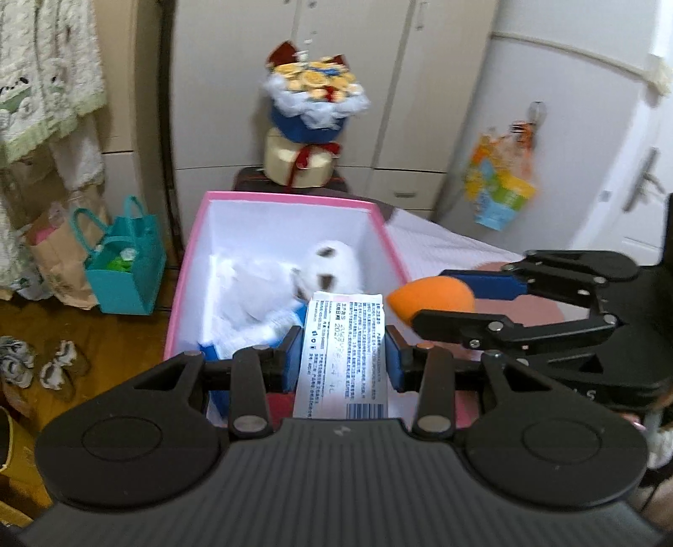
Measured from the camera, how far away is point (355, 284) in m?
0.364

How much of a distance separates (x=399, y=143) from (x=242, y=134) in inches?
22.47

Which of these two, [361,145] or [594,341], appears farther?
[361,145]

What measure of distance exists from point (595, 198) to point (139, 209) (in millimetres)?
1300

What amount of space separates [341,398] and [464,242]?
1.844ft

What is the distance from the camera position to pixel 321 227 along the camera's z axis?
0.399 meters

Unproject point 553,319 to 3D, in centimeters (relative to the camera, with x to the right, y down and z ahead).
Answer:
(39.0, 10.9, 46.8)

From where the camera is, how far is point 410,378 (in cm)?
10.4

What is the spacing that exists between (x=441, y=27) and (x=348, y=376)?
1.146m

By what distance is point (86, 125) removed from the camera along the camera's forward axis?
0.710 meters

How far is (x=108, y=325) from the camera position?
37.72 inches

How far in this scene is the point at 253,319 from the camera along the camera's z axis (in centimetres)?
35.3

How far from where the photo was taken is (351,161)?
1105 millimetres

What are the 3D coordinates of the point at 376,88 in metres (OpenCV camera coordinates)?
(0.122, -0.571, 0.933)

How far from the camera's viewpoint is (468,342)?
13.8 cm

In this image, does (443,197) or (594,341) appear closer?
(594,341)

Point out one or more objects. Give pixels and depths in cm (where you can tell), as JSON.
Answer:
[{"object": "teal bag", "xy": [126, 269]}, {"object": "pink box", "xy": [290, 198], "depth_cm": 37.0}, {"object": "white tissue packet", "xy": [341, 352], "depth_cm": 13.6}, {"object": "flower bouquet", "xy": [313, 106], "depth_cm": 65.2}, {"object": "white plush toy", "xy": [331, 267], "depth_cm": 35.3}, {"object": "sponge", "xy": [428, 301], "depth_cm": 17.1}]

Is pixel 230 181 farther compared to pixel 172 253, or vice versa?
pixel 172 253
